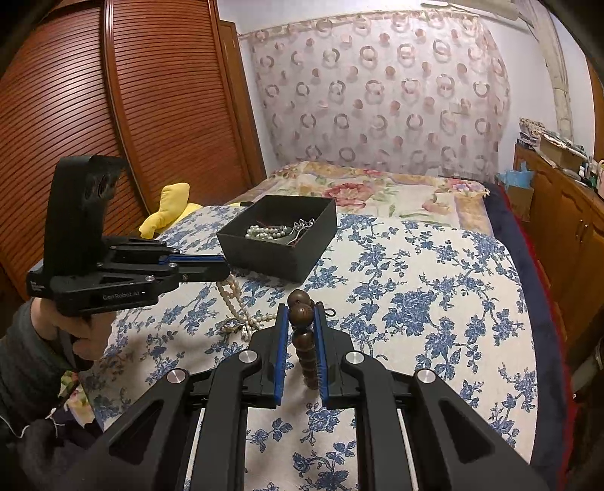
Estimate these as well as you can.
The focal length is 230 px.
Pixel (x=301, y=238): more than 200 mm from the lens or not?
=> yes
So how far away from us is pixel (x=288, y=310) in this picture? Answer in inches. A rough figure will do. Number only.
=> 5
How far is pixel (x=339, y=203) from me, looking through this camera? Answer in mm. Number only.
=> 1066
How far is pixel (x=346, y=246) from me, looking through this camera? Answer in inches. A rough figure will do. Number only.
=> 13
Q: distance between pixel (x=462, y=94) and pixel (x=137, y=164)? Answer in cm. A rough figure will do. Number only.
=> 221
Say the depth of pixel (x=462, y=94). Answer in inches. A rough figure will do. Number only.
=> 46
